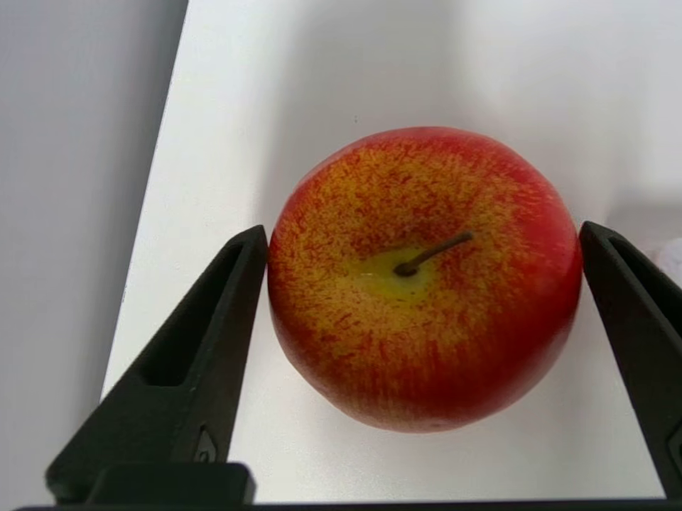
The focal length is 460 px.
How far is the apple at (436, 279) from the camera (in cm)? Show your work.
Physical span ≈ 7.3 cm
Opposite edges: (268, 279), (580, 279)
Span in pixels = 580 − 268 = 312 px
Depth = focal length × physical span ÷ span in pixels = 460 × 7.3 ÷ 312 = 10.8 cm
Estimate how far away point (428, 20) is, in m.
0.18
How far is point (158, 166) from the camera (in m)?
0.19
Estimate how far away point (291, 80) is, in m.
0.19
